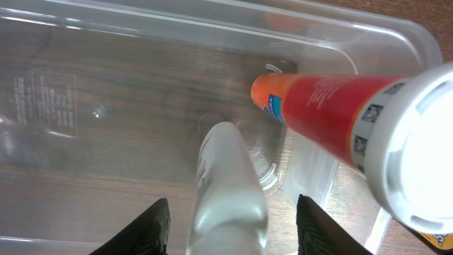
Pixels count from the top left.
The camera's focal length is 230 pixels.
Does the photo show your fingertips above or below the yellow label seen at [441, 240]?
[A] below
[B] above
[B]
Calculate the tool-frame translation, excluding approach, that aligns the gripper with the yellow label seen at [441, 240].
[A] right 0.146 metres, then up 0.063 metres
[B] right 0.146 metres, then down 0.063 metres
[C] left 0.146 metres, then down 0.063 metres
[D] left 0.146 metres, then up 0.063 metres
[B]
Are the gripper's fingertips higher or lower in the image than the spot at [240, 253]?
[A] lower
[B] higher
[B]
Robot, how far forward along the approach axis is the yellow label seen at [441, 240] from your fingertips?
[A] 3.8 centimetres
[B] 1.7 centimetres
[A]
